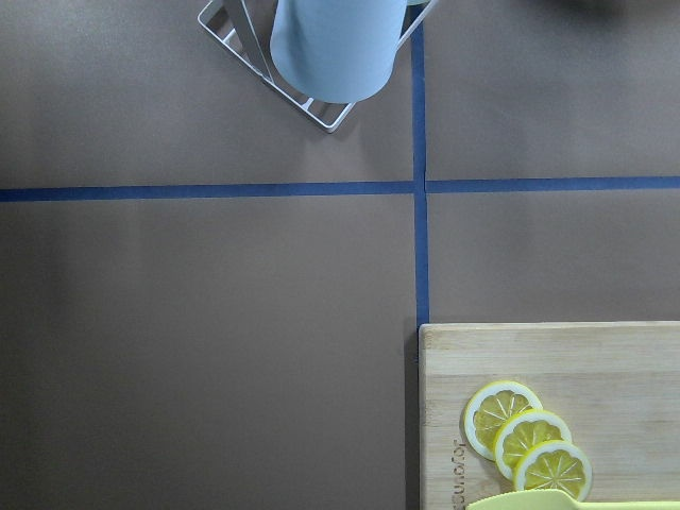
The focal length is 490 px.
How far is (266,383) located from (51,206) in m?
0.21

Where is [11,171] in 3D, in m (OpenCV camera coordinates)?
(-0.255, -0.067, 0.381)

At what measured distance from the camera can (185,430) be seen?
1.241 ft

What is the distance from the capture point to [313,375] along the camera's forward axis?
379 millimetres

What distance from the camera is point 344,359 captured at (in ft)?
1.25

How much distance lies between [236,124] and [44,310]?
20.6 cm

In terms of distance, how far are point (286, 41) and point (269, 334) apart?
210 millimetres

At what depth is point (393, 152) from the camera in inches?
15.07

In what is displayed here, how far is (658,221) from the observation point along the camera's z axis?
383 mm

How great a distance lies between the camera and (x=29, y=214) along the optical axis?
380 mm

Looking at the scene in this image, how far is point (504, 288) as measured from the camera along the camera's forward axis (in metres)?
0.38

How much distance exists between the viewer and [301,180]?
38.2 centimetres

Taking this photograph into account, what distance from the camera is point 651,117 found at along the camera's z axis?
38.4 centimetres

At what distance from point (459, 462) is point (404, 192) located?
8.12 inches

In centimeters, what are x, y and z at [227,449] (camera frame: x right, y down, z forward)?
(-8.6, 14.7, 37.8)

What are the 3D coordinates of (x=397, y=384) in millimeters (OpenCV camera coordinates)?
(44, 97, 379)

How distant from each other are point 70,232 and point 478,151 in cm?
32.1

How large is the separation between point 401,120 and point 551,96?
0.390 feet
